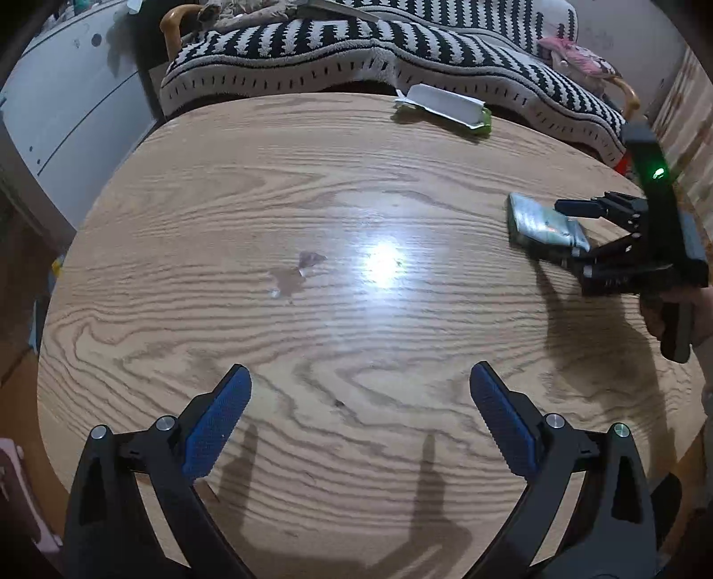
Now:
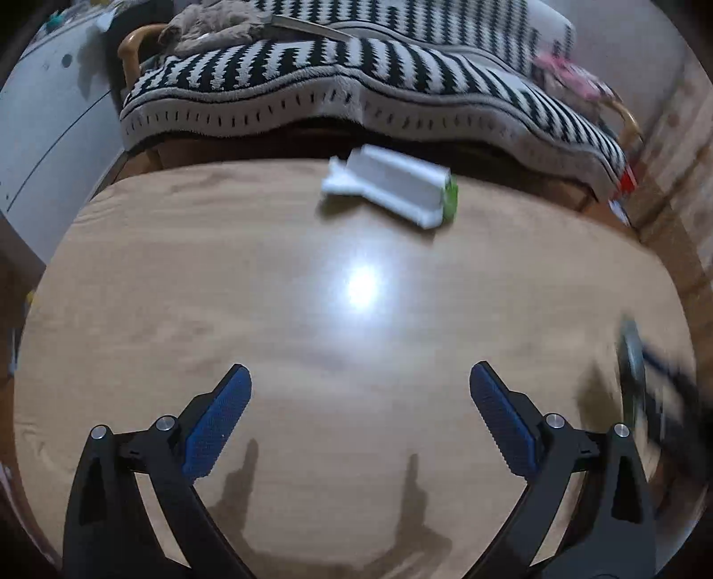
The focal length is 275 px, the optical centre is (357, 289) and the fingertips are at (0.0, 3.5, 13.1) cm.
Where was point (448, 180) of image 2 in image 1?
[483, 107]
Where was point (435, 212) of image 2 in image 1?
[479, 125]
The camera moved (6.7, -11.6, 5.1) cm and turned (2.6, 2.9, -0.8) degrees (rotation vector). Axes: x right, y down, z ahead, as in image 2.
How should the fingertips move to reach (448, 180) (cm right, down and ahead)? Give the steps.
Same point in image 1: (483, 107)
Lens distortion: too large to triangulate
Depth by eye ≈ 22.7 cm
Right of the camera ≈ 8.3 cm
Down from the camera ≈ -9.9 cm
Offset = (right, down, depth) − fingertips = (8.3, -9.9, 22.7) − (0.0, 3.5, 13.1) = (8.3, -13.4, 9.6) cm
Would closing now pinch that exact spot? no
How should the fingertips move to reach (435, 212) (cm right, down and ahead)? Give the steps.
Same point in image 1: (479, 125)
Lens distortion: too large to triangulate
Depth by eye ≈ 22.8 cm
Right of the camera ≈ 6.8 cm
Down from the camera ≈ -6.7 cm
Offset = (right, down, depth) − fingertips = (6.8, -6.7, 22.8) − (0.0, 3.5, 13.1) = (6.8, -10.2, 9.7) cm
Would closing now pinch that exact spot? no
